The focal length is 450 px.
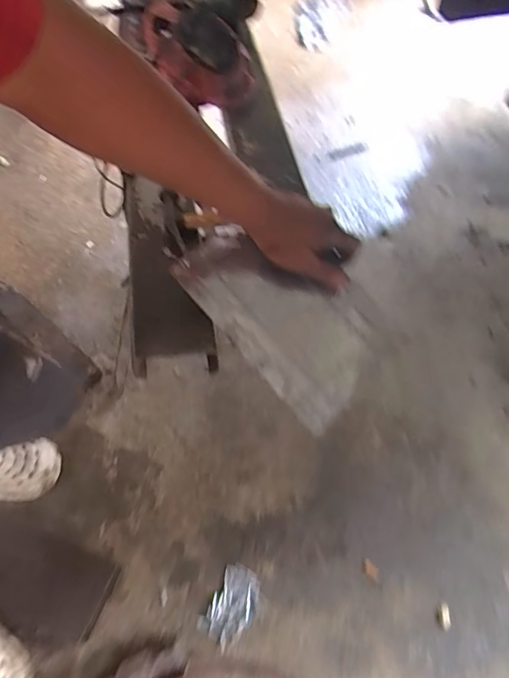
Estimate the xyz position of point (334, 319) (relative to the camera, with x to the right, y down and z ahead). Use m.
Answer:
(0.097, -0.023, 0.540)

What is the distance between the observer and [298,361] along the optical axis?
0.530 meters

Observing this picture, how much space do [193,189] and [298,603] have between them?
770 millimetres

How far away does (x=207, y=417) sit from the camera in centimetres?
101.0

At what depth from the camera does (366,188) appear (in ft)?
4.964

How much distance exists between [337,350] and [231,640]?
0.588 metres

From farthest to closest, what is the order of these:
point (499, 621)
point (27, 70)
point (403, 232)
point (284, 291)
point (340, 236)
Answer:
1. point (403, 232)
2. point (499, 621)
3. point (284, 291)
4. point (340, 236)
5. point (27, 70)

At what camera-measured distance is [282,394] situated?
1.643 feet

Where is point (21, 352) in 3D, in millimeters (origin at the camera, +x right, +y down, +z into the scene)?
(-285, 16, 547)

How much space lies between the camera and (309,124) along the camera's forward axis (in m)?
1.640

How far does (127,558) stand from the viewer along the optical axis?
855 millimetres

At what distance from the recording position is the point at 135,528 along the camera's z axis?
0.883 m

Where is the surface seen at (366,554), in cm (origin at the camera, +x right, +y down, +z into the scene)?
(21.9, 42.1, 87.2)

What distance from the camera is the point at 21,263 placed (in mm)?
1194

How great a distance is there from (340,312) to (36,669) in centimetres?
77.0

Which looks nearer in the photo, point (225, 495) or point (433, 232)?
point (225, 495)

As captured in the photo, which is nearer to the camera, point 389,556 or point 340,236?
point 340,236

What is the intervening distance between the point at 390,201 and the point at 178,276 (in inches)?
46.10

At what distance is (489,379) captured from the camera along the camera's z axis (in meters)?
1.111

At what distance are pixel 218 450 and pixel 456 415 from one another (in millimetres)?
568

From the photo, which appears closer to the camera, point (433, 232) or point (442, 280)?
point (442, 280)

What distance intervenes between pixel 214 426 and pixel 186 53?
709 mm

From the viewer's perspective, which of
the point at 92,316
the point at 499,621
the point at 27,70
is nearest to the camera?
the point at 27,70
